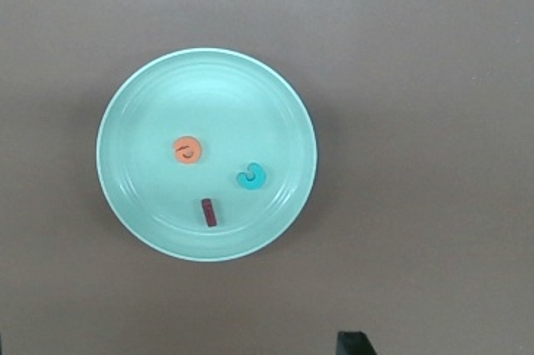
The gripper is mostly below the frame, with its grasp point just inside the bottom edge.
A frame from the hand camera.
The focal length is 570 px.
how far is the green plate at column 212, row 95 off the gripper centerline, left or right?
Around 0.016 meters right.

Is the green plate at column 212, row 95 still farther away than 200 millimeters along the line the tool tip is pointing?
Yes.

